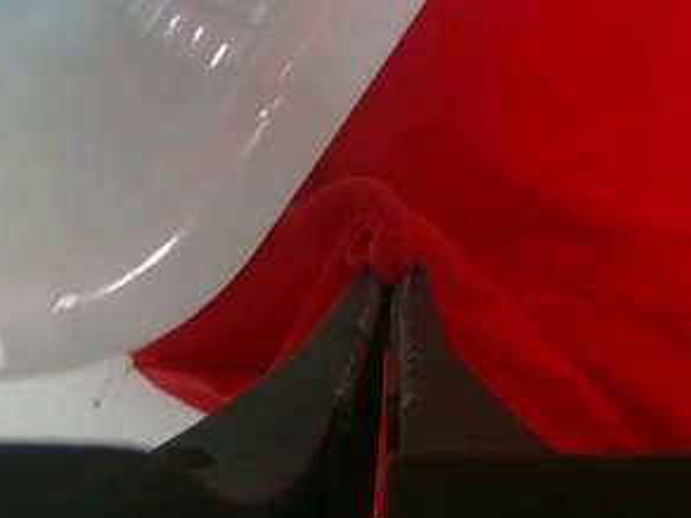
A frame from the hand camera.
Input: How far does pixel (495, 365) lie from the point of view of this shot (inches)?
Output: It's roughly 9.2 in from the lens.
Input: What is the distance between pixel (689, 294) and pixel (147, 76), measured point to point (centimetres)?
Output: Roughly 18.0 cm in a straight line.
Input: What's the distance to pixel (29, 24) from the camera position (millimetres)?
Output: Roughly 182 mm from the viewpoint.
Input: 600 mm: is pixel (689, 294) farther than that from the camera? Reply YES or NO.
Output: NO
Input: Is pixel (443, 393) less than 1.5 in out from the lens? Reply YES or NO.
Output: NO
